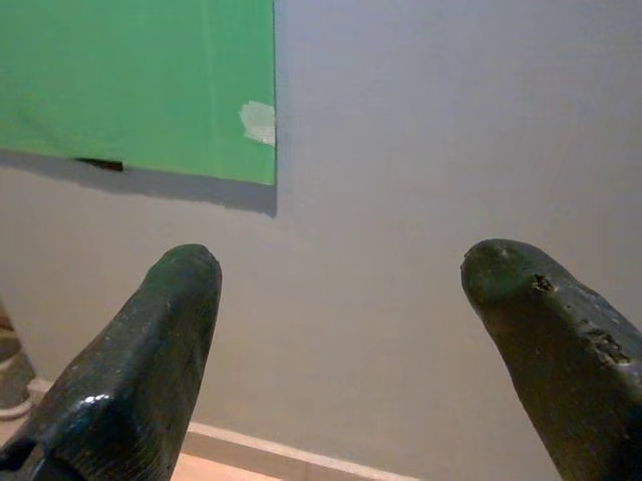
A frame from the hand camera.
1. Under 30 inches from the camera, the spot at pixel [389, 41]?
yes
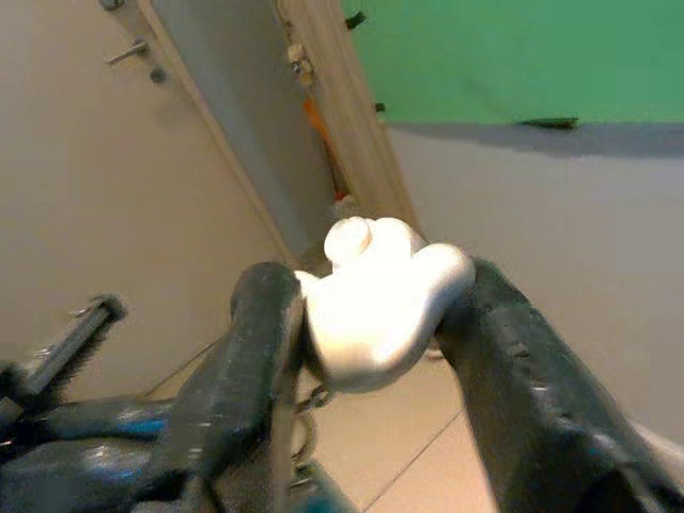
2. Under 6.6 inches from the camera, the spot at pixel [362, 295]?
yes
